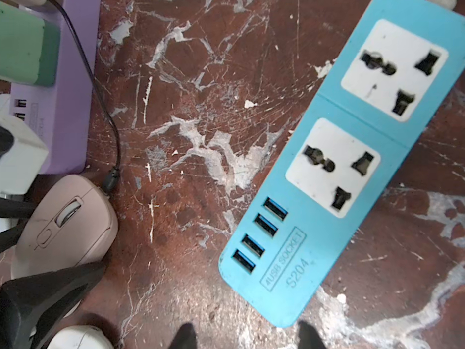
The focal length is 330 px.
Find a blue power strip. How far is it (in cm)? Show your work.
Position in the image: (346, 156)
Edges: (245, 299), (437, 5)
Span in the image = sqrt((437 - 245)^2 + (299 - 5)^2) = 351 px
Real span ≈ 15.9 cm
Distance from the camera = focal length * real span / span in the image = 330 * 15.9 / 351 = 14.9 cm
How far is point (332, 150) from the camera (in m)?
0.16
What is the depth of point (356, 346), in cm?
18.2
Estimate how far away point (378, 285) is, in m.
0.18
